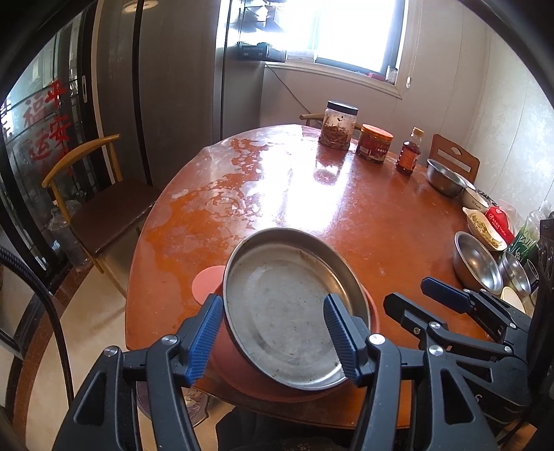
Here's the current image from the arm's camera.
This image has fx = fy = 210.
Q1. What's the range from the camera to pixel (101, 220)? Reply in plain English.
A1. The z-distance from the camera to pixel (101, 220) is 69.1 centimetres.

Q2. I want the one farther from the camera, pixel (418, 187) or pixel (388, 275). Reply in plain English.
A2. Between pixel (388, 275) and pixel (418, 187), the one that lies farther from the camera is pixel (418, 187).

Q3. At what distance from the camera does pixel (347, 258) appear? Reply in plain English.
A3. In camera coordinates, pixel (347, 258) has a depth of 26.8 centimetres.

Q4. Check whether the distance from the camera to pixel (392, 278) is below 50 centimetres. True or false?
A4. True.

